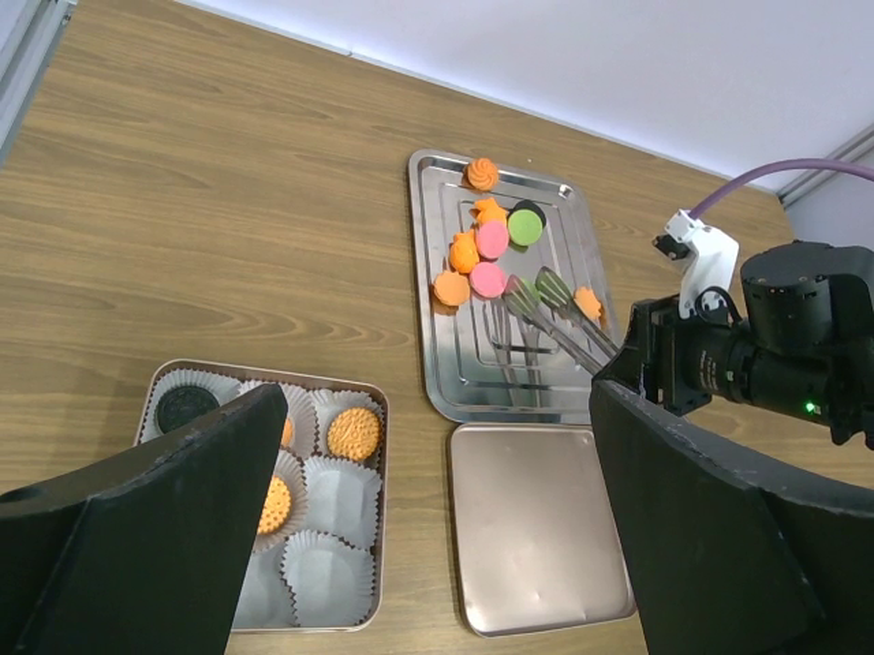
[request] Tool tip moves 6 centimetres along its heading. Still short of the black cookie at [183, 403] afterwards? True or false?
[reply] true
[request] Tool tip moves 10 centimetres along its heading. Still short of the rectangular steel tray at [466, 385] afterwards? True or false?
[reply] true
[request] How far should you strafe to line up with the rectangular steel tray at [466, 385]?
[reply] 2.7 centimetres to the right
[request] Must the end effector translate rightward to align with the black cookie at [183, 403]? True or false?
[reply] false
